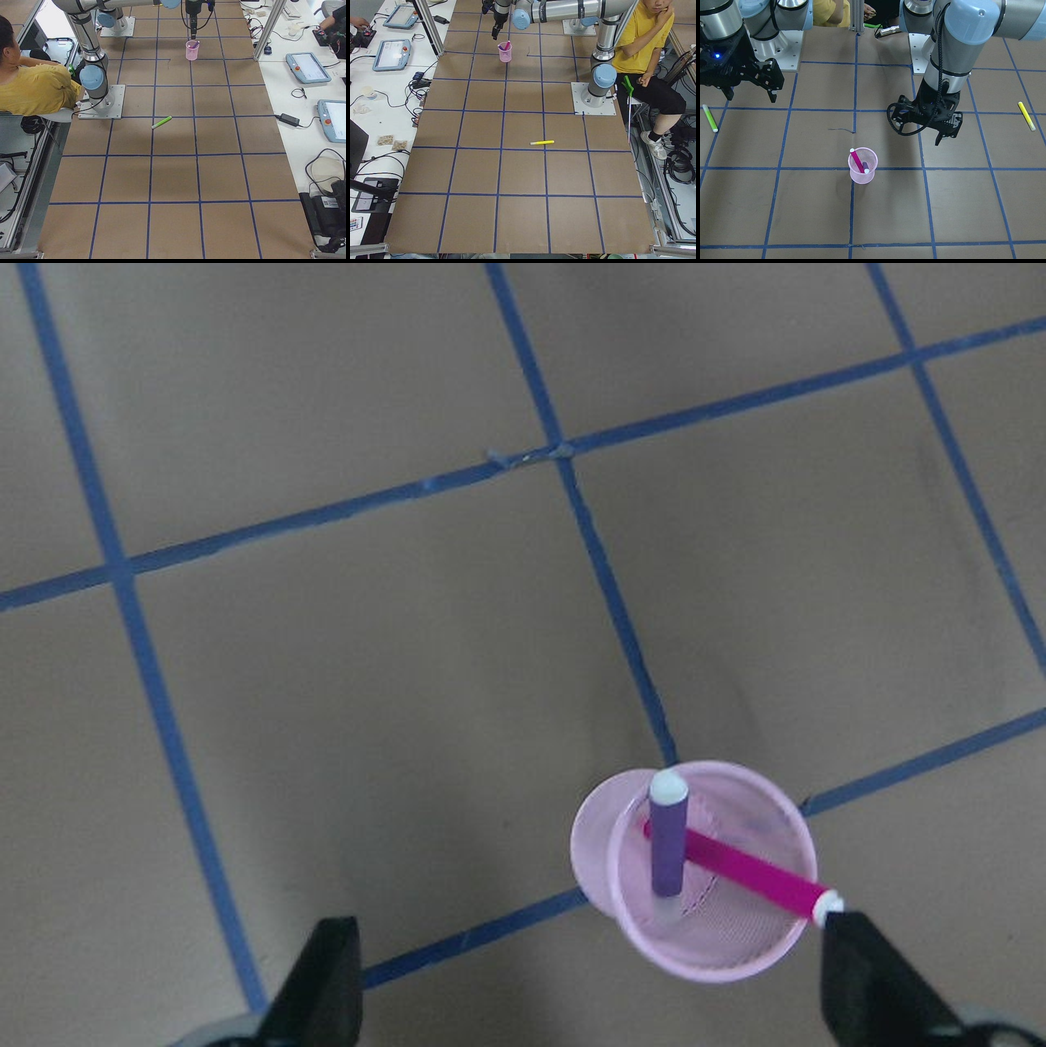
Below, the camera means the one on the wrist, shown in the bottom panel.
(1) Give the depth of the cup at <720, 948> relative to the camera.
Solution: 33 centimeters
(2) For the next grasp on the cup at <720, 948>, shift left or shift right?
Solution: right
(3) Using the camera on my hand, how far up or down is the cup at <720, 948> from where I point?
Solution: down 9 centimeters
